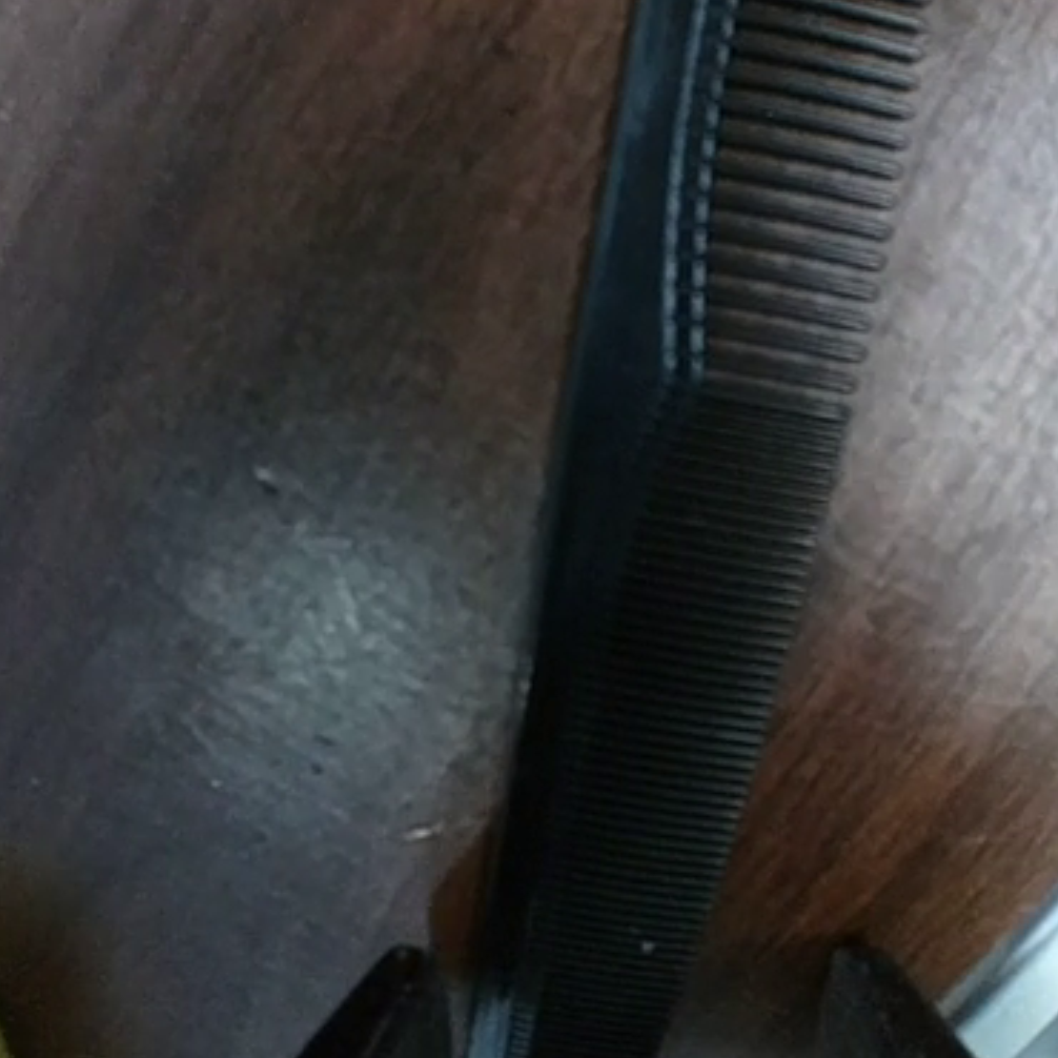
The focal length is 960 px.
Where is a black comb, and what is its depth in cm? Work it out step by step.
Location: (750, 193)
Endpoints: (560, 420), (836, 470)
Span in the image = √((836 - 560)² + (470 - 420)²) = 280 px
Physical span ≈ 2.4 cm
Depth = focal length × physical span / span in the image = 960 × 2.4 / 280 = 8.2 cm
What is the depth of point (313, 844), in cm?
9.6
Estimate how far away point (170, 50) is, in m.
0.080
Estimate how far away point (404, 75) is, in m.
0.079
